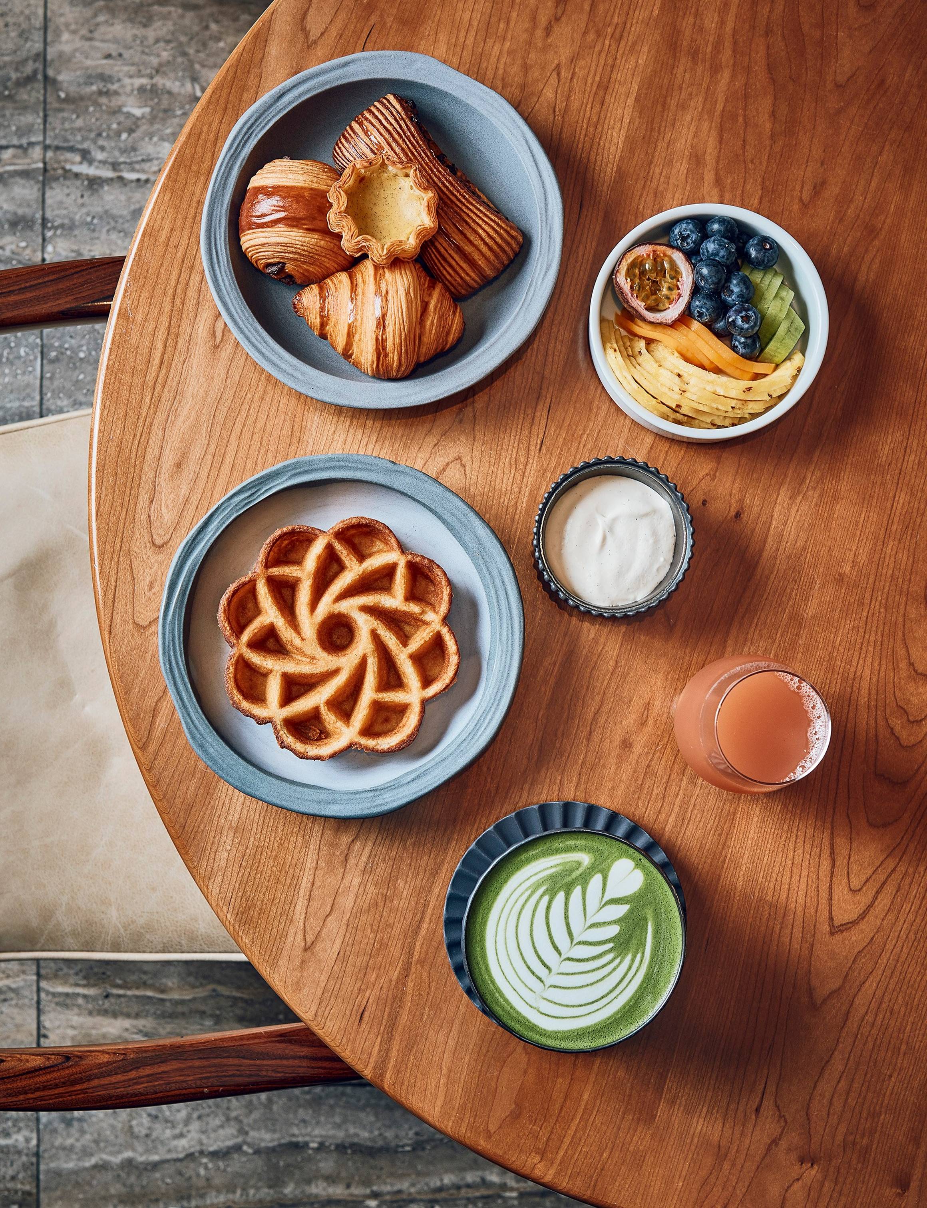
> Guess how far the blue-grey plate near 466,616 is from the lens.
0.729 m
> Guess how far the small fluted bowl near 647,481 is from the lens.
0.728 m
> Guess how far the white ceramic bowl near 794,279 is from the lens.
0.727 m
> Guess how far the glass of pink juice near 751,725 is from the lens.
0.695 m
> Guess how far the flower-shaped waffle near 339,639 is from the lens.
0.739 m
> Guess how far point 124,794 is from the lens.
0.873 m
